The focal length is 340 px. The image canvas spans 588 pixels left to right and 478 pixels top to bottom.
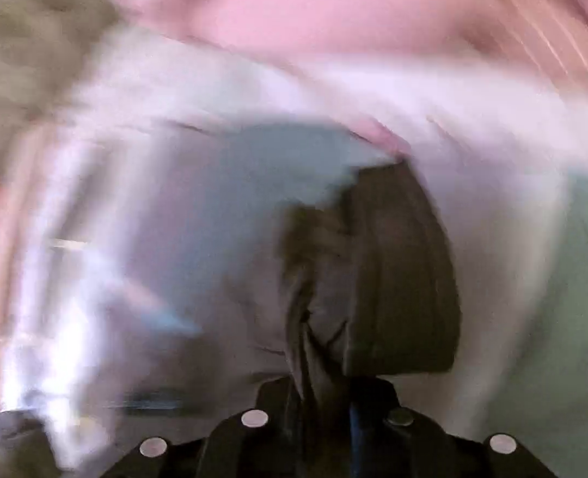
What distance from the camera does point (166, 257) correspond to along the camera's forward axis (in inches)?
11.96

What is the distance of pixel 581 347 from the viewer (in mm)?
123

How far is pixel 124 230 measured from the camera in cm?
36.8

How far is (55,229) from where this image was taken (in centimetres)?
57.7

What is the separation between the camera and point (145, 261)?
0.324 metres

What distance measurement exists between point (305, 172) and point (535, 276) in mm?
167

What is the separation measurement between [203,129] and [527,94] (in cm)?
29.6

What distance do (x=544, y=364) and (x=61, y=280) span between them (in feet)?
2.121

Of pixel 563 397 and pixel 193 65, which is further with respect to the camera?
pixel 193 65

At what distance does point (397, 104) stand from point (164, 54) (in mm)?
494

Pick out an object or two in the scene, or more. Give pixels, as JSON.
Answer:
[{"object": "dark sleeve cuff", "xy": [387, 284]}]

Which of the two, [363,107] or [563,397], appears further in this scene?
[363,107]

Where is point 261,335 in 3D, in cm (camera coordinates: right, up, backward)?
(-2.4, -7.0, -23.6)

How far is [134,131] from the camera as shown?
44.6 centimetres

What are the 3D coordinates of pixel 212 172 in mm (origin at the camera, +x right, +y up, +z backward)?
(-75, 61, -297)

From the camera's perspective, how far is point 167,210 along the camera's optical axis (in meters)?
0.323

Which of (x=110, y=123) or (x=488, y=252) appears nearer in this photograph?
(x=488, y=252)

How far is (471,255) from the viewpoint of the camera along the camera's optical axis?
174 millimetres
